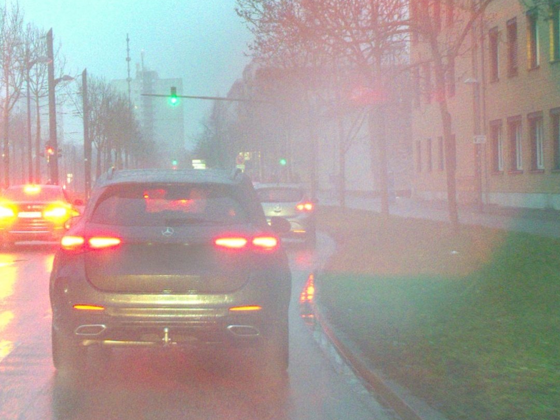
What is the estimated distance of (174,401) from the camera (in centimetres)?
1277

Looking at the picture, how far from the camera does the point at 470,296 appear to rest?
20332 mm

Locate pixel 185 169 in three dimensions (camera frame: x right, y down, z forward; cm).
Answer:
(-69, -29, 1288)

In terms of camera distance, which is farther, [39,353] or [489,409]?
[39,353]

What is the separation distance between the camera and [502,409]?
1105cm

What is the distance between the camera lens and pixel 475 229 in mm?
38138

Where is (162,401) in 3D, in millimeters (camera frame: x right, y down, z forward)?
(-846, 1374, 12807)

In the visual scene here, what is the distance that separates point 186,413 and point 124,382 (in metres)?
0.51

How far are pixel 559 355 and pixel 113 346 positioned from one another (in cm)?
344

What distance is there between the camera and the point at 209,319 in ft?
42.3

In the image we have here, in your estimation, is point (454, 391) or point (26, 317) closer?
point (454, 391)

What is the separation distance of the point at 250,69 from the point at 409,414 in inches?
108

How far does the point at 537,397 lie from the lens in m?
11.6

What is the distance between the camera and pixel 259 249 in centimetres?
1298

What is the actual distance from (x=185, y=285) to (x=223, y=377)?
0.72 m

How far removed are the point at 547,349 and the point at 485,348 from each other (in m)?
0.49

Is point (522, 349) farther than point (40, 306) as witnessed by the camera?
Yes

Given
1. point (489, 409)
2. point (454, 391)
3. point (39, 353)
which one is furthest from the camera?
point (39, 353)

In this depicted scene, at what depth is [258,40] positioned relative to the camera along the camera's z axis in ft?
42.2

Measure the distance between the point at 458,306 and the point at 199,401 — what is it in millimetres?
6548

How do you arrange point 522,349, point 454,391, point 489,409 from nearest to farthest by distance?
point 489,409
point 454,391
point 522,349

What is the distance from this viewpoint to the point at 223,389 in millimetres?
12889

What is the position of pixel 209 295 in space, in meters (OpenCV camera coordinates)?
(-0.51, 0.61, 12.90)
